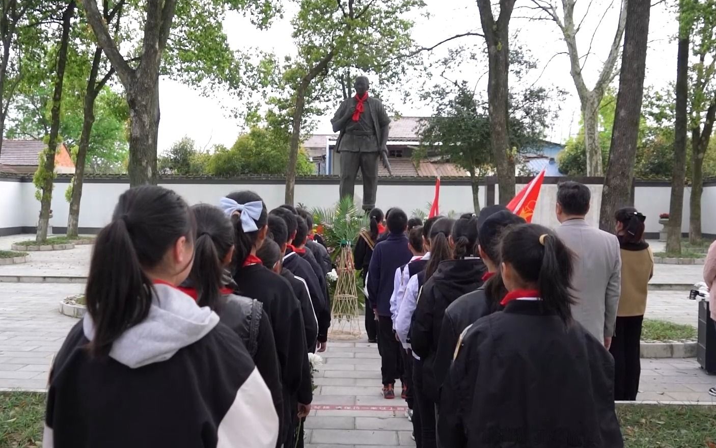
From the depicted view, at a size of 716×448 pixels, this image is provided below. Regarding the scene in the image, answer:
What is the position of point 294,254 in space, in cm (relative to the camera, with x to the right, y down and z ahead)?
(-44, 21, 453)

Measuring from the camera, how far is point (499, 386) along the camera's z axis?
2.10 metres

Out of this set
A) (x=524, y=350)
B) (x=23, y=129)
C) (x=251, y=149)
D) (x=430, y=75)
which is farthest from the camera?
(x=23, y=129)

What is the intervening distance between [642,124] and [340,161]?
1970 centimetres

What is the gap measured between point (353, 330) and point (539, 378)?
6.97 m

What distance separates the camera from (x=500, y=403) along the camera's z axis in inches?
82.7

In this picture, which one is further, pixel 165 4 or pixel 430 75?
pixel 430 75

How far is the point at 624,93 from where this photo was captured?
7127 millimetres

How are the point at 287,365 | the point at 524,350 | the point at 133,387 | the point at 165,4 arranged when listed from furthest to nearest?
1. the point at 165,4
2. the point at 287,365
3. the point at 524,350
4. the point at 133,387

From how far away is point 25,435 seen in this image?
434cm

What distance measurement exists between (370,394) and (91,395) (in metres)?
4.61

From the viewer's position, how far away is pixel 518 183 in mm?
19134

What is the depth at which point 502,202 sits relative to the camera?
364 inches

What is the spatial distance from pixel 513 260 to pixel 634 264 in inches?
140

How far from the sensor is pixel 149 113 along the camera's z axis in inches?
323

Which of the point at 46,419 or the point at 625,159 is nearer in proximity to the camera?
the point at 46,419

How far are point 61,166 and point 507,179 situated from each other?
150 feet

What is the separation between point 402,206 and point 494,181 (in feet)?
34.5

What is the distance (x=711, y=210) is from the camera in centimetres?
2642

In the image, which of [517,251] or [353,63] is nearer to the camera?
[517,251]

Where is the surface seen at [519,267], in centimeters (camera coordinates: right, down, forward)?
(54, 15, 222)

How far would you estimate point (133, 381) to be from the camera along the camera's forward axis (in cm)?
150

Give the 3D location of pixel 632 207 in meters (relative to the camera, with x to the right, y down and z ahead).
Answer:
(2.28, -0.14, 5.55)
